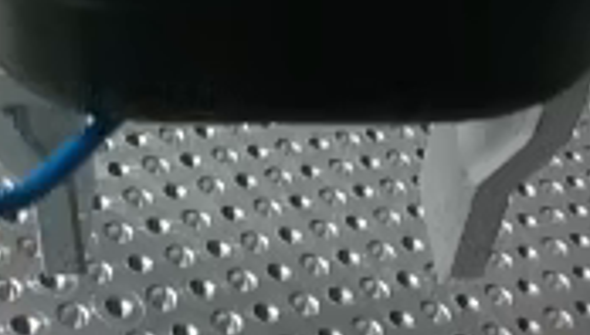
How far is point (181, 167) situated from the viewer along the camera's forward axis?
1.139ft

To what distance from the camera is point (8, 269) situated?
0.922 feet

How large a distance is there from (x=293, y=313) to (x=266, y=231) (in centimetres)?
3.6

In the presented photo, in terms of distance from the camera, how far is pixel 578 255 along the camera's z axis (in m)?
0.383

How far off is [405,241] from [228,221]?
65mm

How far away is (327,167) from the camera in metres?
0.377

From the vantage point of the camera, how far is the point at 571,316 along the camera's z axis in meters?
0.353

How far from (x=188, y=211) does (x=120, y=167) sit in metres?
0.029

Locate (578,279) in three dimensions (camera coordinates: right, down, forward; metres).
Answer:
(0.097, 0.039, 0.371)

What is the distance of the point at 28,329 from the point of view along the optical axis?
0.270 meters

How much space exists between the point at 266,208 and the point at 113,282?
7.4 cm

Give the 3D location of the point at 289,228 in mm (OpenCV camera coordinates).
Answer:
(-2, 20, 340)

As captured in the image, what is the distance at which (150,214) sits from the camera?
322 millimetres

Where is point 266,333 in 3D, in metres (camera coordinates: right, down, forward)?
(-0.008, 0.048, 0.296)

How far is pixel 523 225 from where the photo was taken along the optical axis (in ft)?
1.292

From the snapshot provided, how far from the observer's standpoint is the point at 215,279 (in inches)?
12.11
